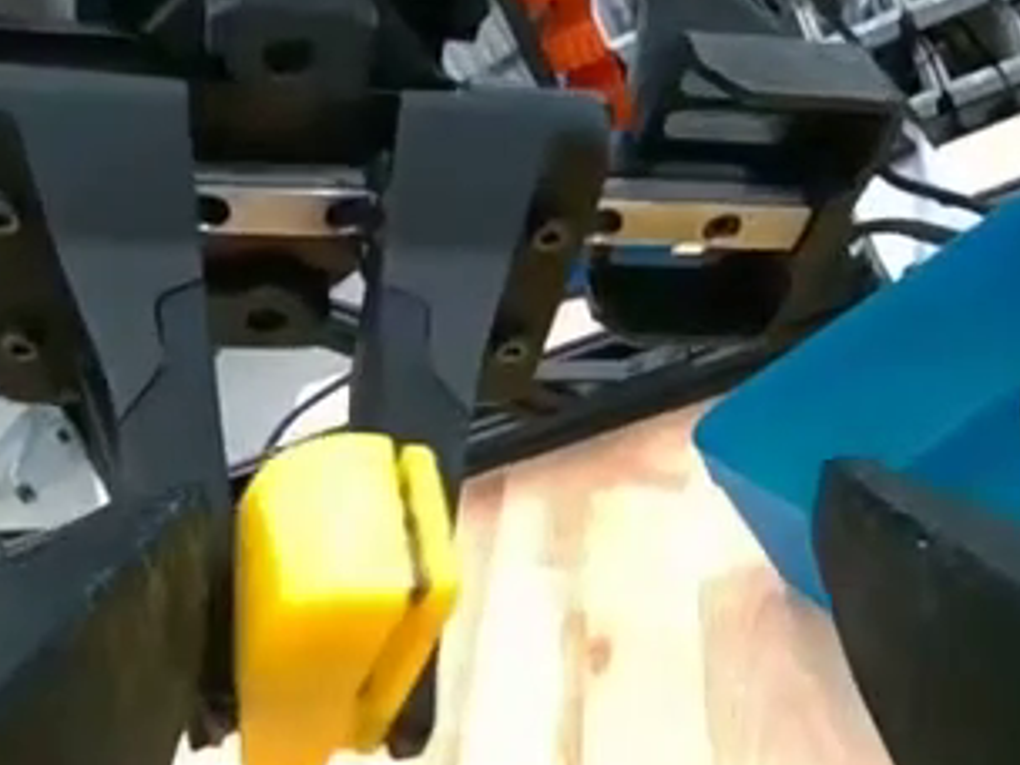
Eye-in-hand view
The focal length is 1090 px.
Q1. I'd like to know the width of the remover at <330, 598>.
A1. Somewhere near 21 millimeters.

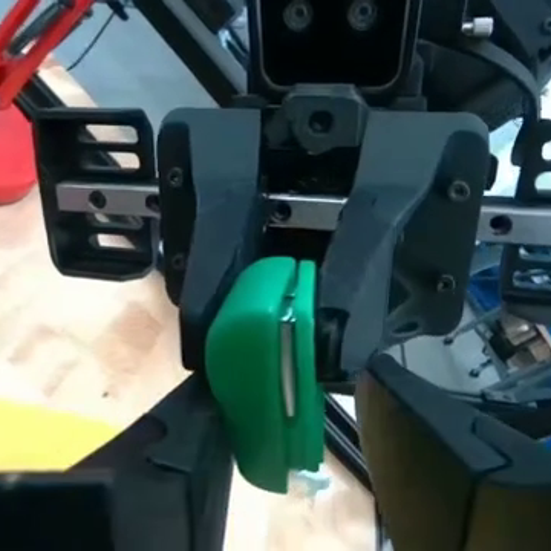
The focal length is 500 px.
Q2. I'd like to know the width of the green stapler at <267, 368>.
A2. Somewhere near 17 millimeters.

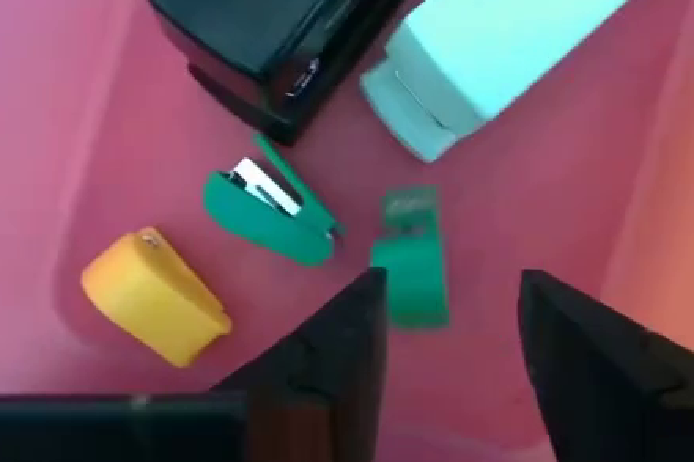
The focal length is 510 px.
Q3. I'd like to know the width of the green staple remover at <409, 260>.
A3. Somewhere near 18 millimeters.

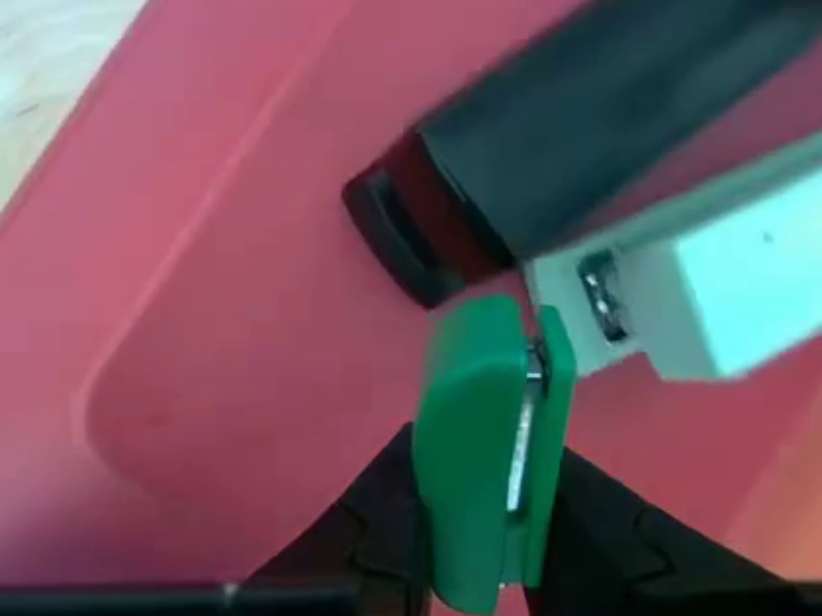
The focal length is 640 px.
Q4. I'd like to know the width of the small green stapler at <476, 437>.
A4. Somewhere near 17 millimeters.

